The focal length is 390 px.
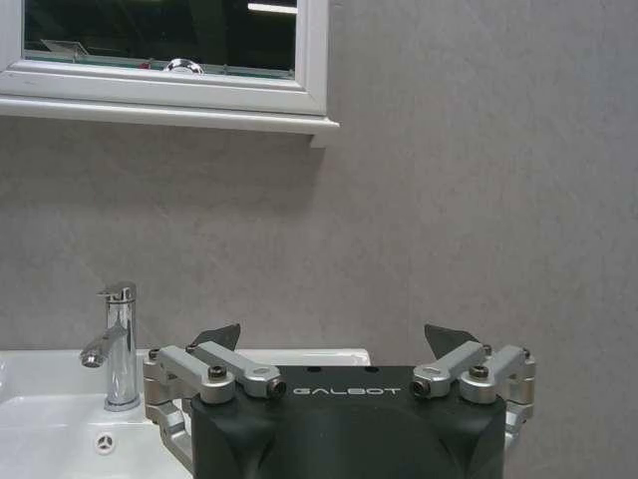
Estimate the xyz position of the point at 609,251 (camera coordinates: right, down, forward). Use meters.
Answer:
(0.572, 0.018, 0.748)

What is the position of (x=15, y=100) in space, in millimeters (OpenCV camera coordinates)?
(-403, -192, 521)

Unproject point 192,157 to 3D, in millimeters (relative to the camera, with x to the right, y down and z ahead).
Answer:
(-204, -144, 654)

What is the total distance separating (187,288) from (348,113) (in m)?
0.410

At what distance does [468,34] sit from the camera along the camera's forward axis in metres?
0.705

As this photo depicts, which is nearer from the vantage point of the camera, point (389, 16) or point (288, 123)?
point (288, 123)

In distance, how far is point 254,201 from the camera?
0.668 meters

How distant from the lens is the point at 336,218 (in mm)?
685

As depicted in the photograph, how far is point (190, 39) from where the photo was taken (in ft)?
1.898

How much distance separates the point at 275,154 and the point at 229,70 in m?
0.150

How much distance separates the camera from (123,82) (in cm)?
53.6

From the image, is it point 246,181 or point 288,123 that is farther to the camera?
point 246,181

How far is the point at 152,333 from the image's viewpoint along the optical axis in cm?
65.5

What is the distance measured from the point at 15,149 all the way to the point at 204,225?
1.060ft

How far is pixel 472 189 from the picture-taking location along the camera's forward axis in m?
0.712

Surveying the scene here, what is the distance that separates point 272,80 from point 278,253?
0.278 metres

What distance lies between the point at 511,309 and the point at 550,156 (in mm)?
299

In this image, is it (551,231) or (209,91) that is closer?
(209,91)

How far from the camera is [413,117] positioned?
696 mm

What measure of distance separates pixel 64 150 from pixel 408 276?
0.619 m

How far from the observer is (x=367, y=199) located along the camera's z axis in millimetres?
690
